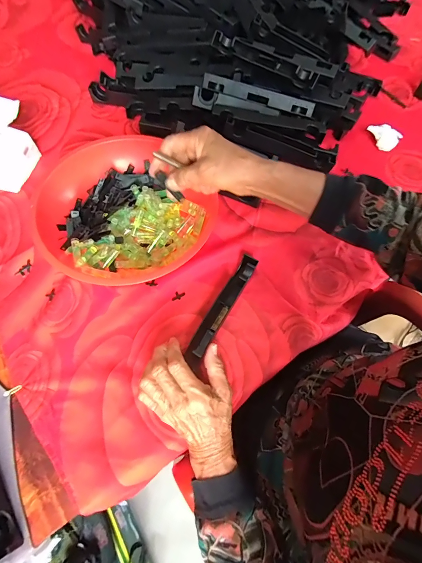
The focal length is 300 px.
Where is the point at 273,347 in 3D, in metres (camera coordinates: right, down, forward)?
(0.086, 0.091, 0.419)

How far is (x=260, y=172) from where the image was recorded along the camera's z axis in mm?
333

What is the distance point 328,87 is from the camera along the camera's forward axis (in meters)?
0.55

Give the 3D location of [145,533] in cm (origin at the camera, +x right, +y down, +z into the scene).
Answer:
(-16.9, 65.2, 78.3)

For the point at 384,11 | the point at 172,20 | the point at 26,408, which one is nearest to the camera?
the point at 26,408

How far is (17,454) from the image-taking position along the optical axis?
1.181 feet

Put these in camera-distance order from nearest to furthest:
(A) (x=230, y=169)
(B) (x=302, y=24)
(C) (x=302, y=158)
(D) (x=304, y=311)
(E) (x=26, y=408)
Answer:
(A) (x=230, y=169) < (E) (x=26, y=408) < (D) (x=304, y=311) < (C) (x=302, y=158) < (B) (x=302, y=24)

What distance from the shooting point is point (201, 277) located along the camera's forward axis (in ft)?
1.50

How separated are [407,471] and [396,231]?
0.24 metres

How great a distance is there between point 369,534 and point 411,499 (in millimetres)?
39

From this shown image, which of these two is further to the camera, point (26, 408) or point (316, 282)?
point (316, 282)

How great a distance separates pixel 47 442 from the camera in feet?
1.19

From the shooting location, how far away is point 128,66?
0.64 m

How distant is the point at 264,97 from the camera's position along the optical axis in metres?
0.53

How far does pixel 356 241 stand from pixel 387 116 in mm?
428

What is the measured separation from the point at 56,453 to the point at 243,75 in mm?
645

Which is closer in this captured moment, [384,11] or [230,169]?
[230,169]

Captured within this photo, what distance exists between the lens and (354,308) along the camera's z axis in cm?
51.7

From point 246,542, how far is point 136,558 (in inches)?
21.00

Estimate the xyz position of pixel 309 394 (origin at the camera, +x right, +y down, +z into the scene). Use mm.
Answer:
(124, 142, 381)

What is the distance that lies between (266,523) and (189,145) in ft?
1.38

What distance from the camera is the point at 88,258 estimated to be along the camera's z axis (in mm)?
418

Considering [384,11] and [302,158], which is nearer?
[302,158]
